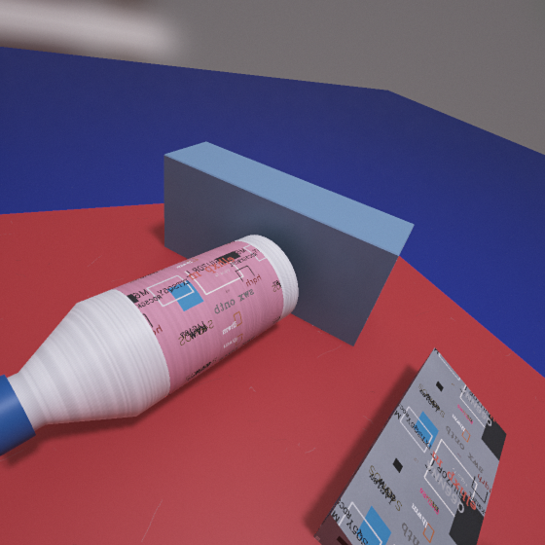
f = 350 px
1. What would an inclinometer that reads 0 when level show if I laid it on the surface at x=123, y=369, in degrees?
~56 deg
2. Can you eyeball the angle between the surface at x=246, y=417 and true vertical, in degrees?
~90 deg
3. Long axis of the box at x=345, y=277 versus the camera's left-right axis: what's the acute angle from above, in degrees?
~29 deg
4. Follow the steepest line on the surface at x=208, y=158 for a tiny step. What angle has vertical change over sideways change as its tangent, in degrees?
~0 deg
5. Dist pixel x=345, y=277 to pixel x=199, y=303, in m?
~0.101 m
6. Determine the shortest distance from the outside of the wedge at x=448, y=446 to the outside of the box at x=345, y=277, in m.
~0.044 m
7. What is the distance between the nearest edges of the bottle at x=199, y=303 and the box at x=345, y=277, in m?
~0.005 m
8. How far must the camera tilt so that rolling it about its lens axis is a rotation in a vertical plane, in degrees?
~37 deg
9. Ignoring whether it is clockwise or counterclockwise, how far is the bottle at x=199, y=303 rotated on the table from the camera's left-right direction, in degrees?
~47 deg
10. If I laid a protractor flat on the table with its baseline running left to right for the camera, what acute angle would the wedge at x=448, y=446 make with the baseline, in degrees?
~50 deg
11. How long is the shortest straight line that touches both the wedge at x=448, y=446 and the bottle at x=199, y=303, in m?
~0.085 m
